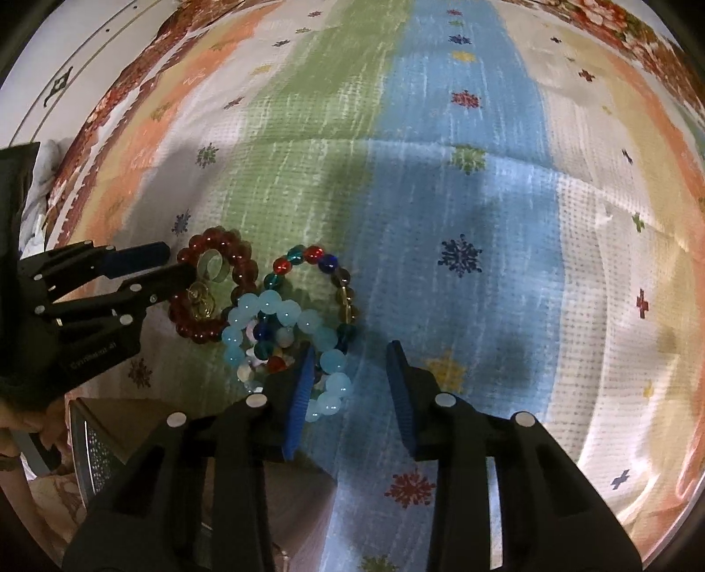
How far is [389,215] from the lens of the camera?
0.136 meters

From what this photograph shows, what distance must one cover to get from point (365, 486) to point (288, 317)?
0.094 metres

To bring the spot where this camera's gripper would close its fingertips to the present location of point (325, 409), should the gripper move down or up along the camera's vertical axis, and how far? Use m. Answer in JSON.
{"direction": "down", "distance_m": 0.022}

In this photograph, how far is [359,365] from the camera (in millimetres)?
123

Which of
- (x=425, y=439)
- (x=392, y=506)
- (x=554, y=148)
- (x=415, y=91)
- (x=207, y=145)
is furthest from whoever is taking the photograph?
(x=207, y=145)

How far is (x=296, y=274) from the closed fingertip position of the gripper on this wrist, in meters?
0.053

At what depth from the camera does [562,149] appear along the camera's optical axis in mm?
124

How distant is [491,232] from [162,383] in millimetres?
223

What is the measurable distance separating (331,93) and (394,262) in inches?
5.54

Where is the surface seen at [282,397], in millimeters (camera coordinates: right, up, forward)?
(-23, -36, 80)

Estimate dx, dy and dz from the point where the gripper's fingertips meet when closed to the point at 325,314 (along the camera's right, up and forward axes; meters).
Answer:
(-0.014, 0.022, 0.003)

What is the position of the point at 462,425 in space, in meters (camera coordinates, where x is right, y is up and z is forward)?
(0.031, -0.039, 0.064)

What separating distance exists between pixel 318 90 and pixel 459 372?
212 millimetres

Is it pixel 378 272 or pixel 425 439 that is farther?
pixel 378 272

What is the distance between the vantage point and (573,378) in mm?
96

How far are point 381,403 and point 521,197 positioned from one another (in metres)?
0.131

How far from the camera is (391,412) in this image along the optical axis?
11.5cm

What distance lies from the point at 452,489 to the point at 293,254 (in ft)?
0.416

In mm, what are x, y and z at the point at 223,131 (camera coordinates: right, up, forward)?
(-107, 127, 179)

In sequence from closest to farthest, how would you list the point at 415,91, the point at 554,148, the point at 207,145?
1. the point at 554,148
2. the point at 415,91
3. the point at 207,145

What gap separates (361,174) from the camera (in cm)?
14.5

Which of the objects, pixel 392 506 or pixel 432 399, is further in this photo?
pixel 392 506

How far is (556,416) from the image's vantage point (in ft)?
0.306

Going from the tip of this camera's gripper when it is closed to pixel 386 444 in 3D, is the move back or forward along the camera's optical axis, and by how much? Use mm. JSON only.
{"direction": "back", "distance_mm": 18}

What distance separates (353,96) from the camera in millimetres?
160

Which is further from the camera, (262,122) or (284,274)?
(262,122)

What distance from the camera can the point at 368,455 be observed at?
111 mm
